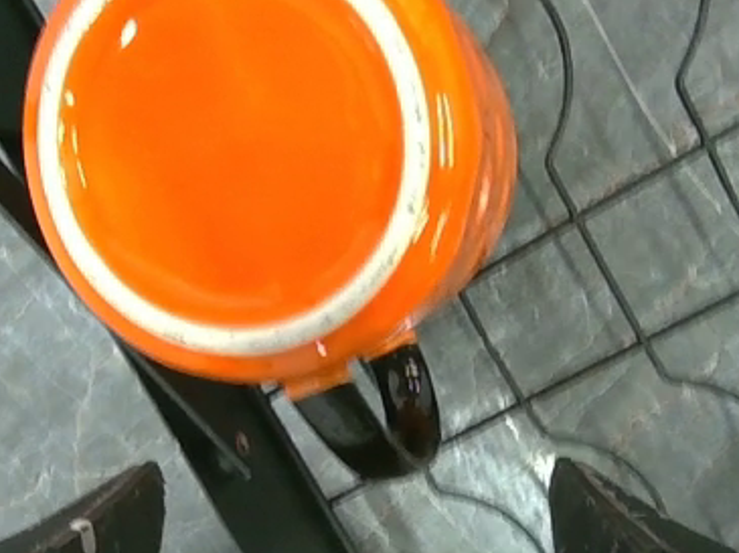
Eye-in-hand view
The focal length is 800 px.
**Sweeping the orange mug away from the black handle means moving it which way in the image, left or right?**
Left.

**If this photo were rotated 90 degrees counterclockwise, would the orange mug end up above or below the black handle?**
Below.

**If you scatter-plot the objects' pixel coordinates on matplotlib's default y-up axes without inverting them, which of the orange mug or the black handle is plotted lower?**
The orange mug.

